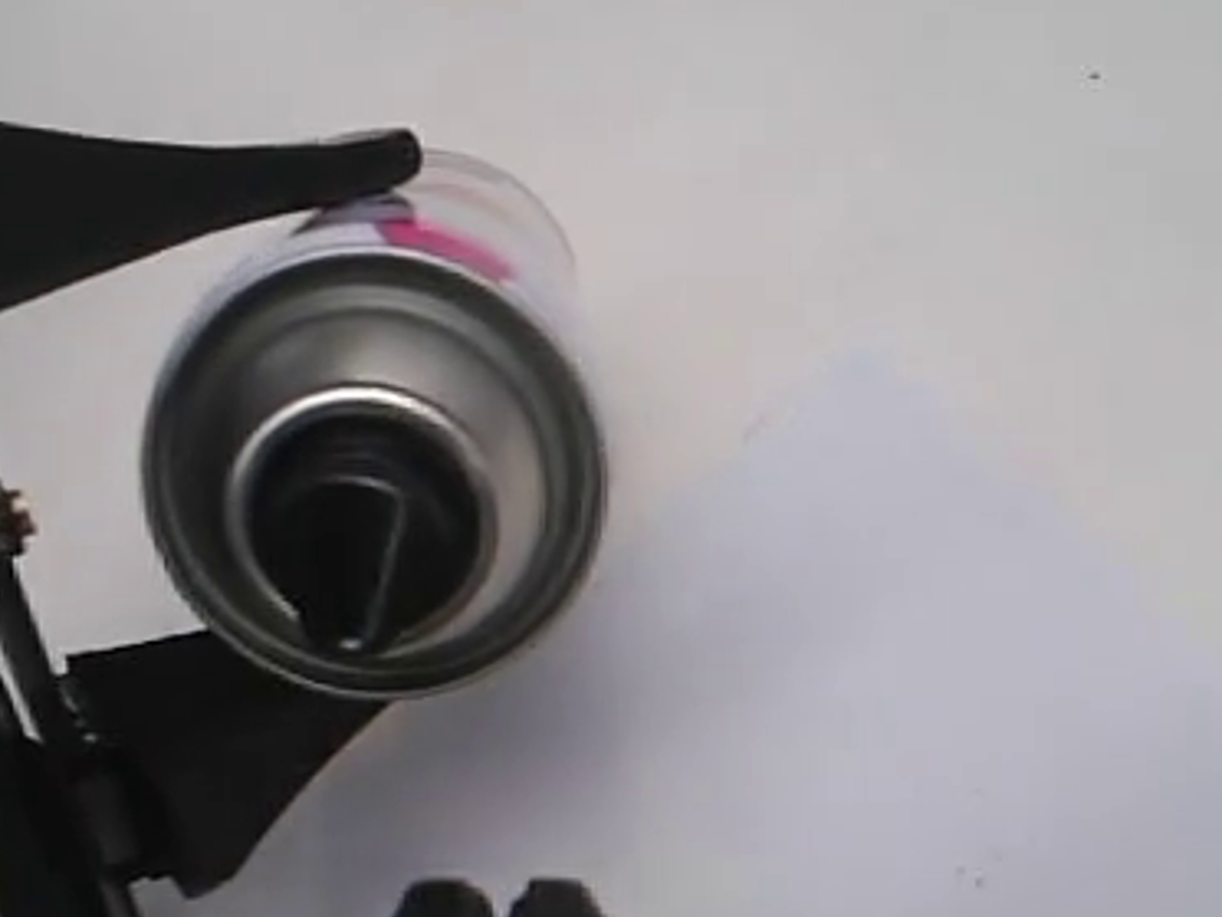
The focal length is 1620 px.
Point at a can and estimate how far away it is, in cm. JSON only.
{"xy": [369, 458], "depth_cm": 18.6}
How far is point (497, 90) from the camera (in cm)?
50.0
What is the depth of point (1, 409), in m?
0.562
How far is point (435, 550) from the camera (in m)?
0.189
